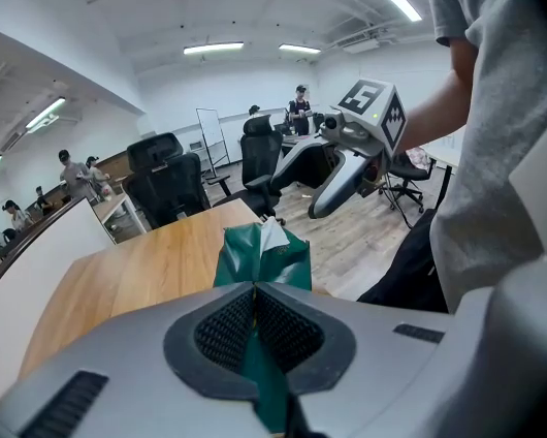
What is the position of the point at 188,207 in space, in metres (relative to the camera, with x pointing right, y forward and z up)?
(-0.624, 1.033, 0.080)

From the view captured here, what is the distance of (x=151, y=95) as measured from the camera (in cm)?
239.2

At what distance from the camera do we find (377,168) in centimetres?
18.0

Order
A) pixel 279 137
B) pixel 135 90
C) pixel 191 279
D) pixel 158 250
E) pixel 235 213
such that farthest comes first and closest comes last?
pixel 135 90 → pixel 279 137 → pixel 235 213 → pixel 158 250 → pixel 191 279

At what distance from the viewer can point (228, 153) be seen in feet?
13.525

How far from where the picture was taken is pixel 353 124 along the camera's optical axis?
170 mm

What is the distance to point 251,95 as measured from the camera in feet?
11.718

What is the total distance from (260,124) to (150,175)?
39.28 inches

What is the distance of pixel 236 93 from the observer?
337.5 centimetres

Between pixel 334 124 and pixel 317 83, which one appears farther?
pixel 317 83

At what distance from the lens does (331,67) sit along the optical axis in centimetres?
358.0

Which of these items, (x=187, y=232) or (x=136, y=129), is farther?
(x=136, y=129)

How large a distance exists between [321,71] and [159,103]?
5.167m

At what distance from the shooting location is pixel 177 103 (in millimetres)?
2813

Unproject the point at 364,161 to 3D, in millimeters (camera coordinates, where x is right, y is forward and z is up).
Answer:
(107, 163, 64)

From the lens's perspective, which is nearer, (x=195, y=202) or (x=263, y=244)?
(x=263, y=244)

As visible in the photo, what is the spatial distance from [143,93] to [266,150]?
402.6cm

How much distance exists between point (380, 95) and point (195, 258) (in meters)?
0.544

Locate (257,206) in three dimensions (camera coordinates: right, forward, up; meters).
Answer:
(-0.128, 1.244, 0.104)

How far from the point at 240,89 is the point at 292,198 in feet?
11.880

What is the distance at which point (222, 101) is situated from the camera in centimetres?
332.2

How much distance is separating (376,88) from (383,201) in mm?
2183

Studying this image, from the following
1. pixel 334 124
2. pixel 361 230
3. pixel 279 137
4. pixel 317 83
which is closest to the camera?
pixel 334 124
